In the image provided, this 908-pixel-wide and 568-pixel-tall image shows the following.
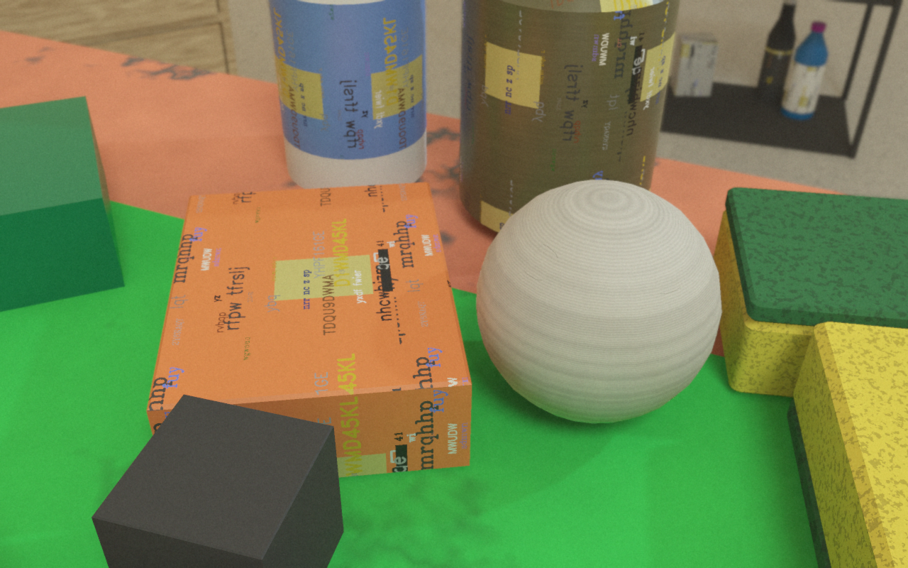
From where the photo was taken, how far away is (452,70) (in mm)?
2187

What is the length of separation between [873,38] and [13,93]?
7.991 ft

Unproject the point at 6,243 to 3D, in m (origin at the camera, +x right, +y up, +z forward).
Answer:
(-0.120, 0.011, 0.246)

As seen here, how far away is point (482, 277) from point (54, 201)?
4.79 inches

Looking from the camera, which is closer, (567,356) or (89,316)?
(567,356)

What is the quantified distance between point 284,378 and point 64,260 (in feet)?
0.318

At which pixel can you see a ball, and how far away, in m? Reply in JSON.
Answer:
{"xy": [599, 301], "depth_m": 0.188}

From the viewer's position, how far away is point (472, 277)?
0.902ft

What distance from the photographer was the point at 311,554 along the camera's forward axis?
0.177m

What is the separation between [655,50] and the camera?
0.826 feet

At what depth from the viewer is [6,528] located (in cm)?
19.6

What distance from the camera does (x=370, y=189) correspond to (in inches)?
10.24

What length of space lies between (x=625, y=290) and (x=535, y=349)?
0.023 m

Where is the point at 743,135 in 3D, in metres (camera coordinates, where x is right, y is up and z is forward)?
(0.605, 0.311, 1.917)

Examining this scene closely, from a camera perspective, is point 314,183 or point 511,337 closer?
point 511,337

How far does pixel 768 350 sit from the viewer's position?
0.221 m

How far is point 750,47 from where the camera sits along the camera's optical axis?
231.9 cm

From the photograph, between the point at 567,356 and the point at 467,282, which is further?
the point at 467,282
